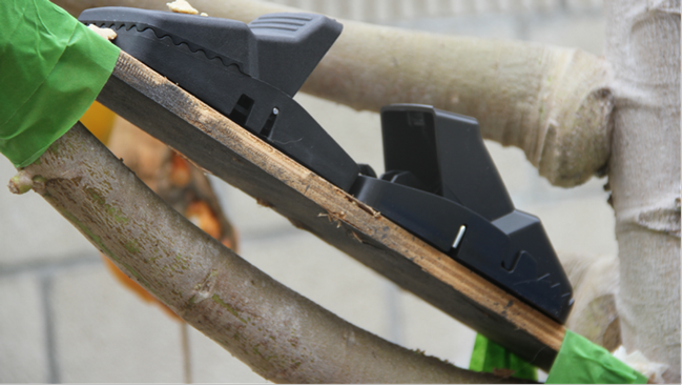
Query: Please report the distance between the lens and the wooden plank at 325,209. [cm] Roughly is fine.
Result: About 35 cm from the camera.
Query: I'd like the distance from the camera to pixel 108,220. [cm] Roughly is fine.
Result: Close to 34 cm.
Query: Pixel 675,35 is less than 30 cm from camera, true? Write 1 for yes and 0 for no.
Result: 0
